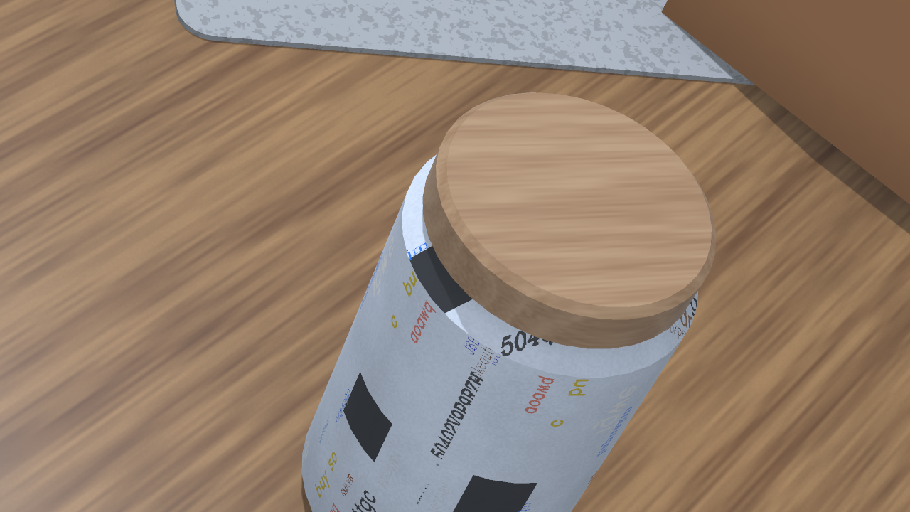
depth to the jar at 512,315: 39.9 cm
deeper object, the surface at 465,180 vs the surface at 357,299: The surface at 357,299
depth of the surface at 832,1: 62.8 cm
